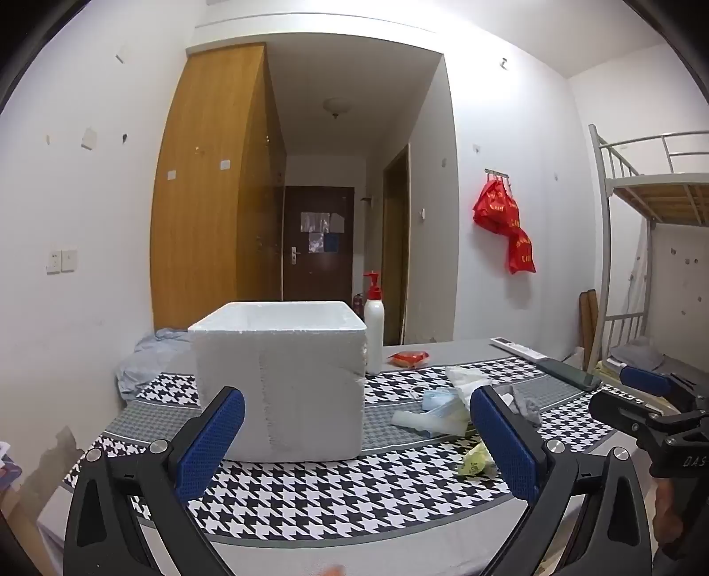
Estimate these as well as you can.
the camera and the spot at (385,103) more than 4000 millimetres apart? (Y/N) N
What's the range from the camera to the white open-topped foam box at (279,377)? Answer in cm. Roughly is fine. Its depth is about 25 centimetres.
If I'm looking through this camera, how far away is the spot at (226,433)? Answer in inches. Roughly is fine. Around 4 inches.
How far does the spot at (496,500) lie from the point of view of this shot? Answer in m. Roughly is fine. 0.20 metres or so.
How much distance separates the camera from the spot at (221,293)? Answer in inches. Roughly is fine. Its depth is about 56 inches.
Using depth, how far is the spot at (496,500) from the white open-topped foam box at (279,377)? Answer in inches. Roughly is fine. 10 inches or so.
